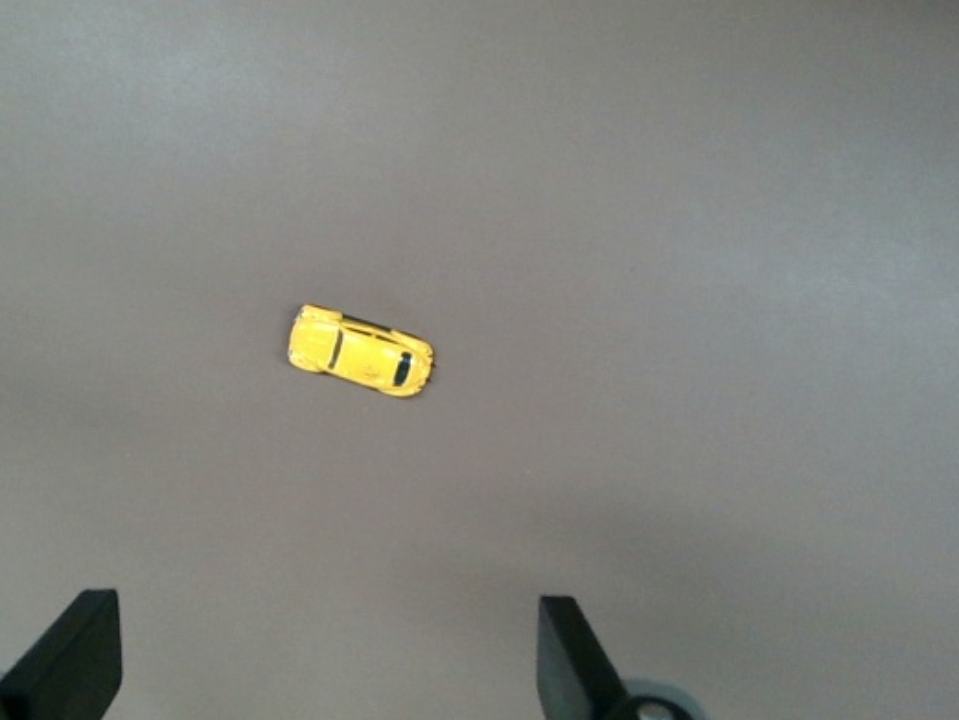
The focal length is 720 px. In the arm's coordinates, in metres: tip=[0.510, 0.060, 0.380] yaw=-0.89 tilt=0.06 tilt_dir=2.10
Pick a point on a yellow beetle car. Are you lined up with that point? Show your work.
Yellow beetle car: at (343, 347)
Going straight down, the gripper lands at: (392, 379)
Error right in the picture ≈ -0.035 m
Error up in the picture ≈ 0.025 m
Picture right, in the arm's axes = (cos(yaw), sin(yaw)) = (cos(-0.89), sin(-0.89)) = (0.629, -0.777)
Picture up, in the arm's axes = (-sin(yaw), cos(yaw)) = (0.777, 0.629)
Move = error right × picture right + error up × picture up = -0.035 × (0.629, -0.777) + 0.025 × (0.777, 0.629) = (-0.003, 0.043) m
Goal = tip + move = (0.510, 0.060) + (-0.003, 0.043) = (0.507, 0.103) m
Distance to move = √((-0.003)² + 0.043²) = 0.043 m
Lined up (within 0.02 m)? 0.043 ≥ 0.02, so no
